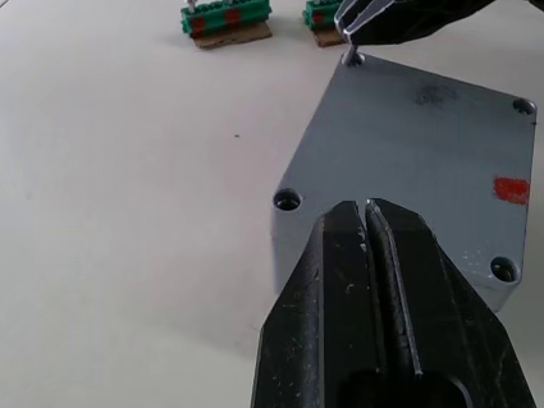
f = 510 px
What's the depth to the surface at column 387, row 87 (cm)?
about 17.0 centimeters
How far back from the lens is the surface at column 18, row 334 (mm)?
about 184 millimeters
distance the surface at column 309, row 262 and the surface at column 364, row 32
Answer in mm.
about 115 millimeters
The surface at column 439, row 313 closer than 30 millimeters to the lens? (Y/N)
N
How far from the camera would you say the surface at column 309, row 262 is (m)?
about 0.074 meters
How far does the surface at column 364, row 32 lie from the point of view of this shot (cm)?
about 16.4 centimeters
